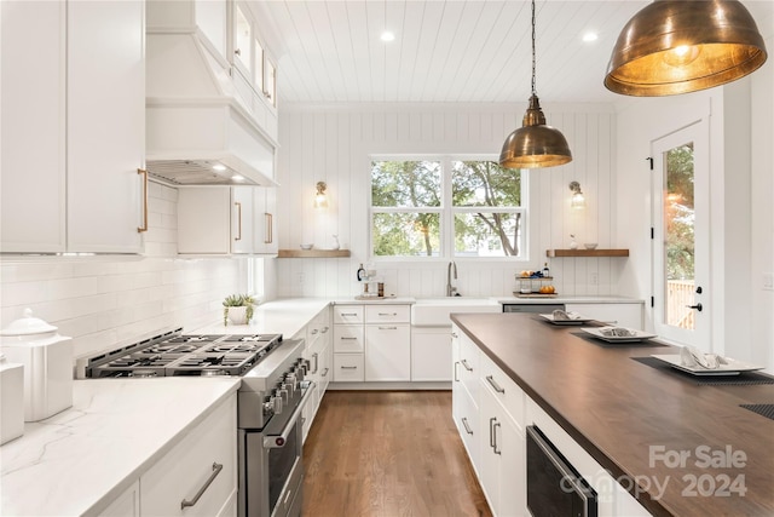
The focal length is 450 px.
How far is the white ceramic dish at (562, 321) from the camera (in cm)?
268.0
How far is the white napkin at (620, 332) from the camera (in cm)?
213.5
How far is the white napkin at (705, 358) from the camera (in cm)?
153.8
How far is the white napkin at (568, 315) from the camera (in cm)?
273.8
